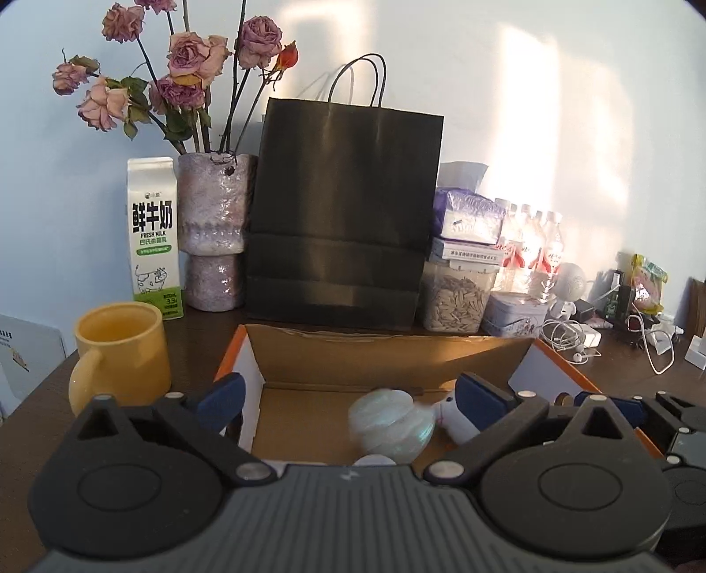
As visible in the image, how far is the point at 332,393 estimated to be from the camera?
1.074ft

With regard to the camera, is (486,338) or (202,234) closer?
(486,338)

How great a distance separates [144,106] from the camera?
0.354 m

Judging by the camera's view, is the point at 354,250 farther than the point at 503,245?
No

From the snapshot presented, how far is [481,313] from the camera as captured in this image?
50.7 centimetres

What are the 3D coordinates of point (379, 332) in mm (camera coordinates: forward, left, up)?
(495, -44, -57)

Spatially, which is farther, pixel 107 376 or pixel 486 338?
pixel 486 338

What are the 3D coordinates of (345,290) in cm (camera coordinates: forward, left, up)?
(48.4, 0.8, 0.6)

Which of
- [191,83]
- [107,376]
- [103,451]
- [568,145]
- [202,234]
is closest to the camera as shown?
[103,451]

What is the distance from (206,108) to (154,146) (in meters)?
0.220

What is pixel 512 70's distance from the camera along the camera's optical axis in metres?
0.477

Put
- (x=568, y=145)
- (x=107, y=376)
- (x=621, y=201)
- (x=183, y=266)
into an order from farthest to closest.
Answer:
(x=621, y=201)
(x=568, y=145)
(x=183, y=266)
(x=107, y=376)

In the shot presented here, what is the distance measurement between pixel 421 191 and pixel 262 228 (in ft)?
0.756

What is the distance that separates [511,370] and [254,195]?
41.0 cm

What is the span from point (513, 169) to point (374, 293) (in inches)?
14.67

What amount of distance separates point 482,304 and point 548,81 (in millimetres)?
499

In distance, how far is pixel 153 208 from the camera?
0.372m

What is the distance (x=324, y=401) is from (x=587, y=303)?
2.146 ft

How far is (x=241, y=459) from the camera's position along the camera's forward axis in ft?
0.205

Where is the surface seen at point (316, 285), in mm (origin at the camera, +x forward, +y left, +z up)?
(481, 50, 12)

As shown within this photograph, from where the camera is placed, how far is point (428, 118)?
15.85 inches

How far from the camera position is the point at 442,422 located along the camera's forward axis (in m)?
0.268

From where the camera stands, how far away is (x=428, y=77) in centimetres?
48.3
